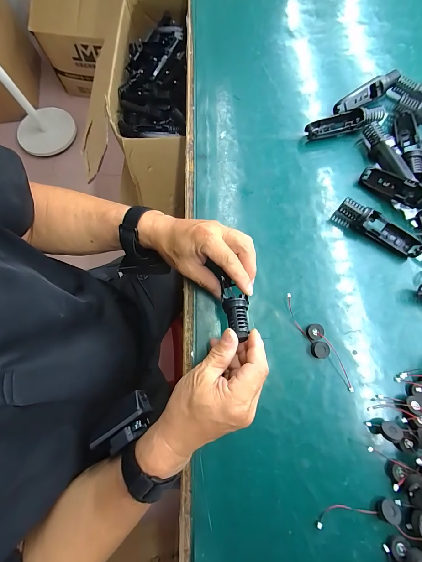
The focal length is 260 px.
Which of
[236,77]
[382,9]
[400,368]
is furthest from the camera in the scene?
[382,9]

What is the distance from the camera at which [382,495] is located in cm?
29.1

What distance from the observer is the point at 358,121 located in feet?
1.361

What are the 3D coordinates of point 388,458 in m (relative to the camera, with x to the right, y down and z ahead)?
(0.205, 0.205, 0.300)

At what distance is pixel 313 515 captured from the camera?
28.7 centimetres

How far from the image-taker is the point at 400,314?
0.349m

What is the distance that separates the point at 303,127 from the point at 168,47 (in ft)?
1.685

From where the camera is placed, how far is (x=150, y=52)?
2.295 ft

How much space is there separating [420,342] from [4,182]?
54.2cm

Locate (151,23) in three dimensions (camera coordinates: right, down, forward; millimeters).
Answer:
(-174, -754, 760)

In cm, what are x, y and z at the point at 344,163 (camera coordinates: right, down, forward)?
(21.3, -18.9, 41.7)

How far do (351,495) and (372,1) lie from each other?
0.861m

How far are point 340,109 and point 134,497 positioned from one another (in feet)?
1.953

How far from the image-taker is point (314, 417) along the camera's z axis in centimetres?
31.6

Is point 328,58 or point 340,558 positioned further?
point 328,58

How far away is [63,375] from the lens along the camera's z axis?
0.264 meters

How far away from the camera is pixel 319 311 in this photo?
35.1 centimetres

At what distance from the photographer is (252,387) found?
0.803ft

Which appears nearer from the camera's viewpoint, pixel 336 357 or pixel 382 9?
pixel 336 357

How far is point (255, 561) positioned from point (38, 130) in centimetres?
173.6

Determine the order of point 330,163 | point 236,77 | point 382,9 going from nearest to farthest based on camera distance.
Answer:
point 330,163 → point 236,77 → point 382,9

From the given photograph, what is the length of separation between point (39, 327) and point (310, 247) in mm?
346

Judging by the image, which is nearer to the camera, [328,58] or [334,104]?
[334,104]
